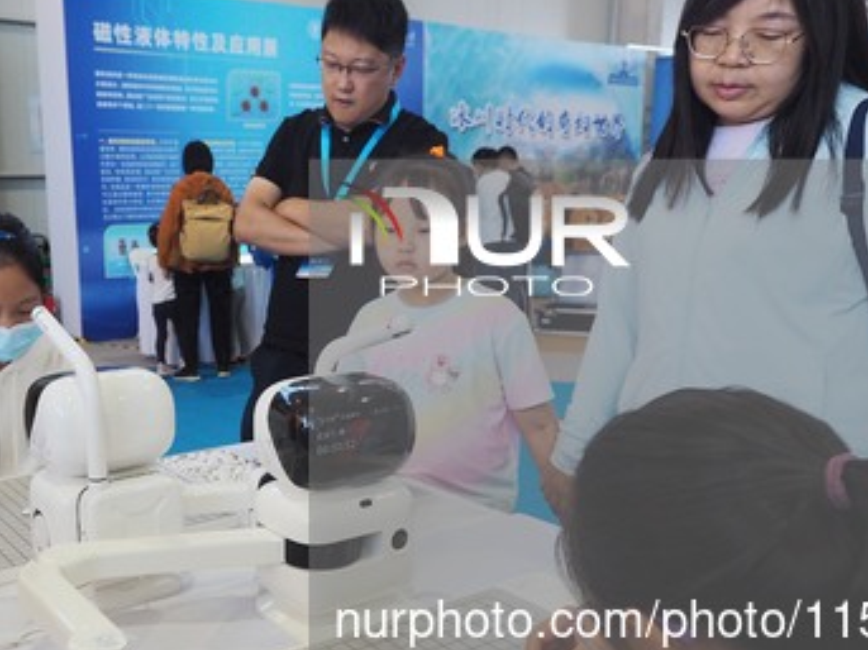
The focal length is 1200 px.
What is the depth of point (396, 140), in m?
1.783
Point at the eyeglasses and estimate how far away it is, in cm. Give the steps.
Pixel: (745, 44)
Endpoints: (684, 39), (798, 39)
Span in pixels = 798 - 684 = 114 px
True span ≈ 12.3 cm
Depth = focal length * true span / span in pixels = 1200 * 12.3 / 114 = 129.5 cm
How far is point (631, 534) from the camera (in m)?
0.771
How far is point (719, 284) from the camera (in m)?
1.353
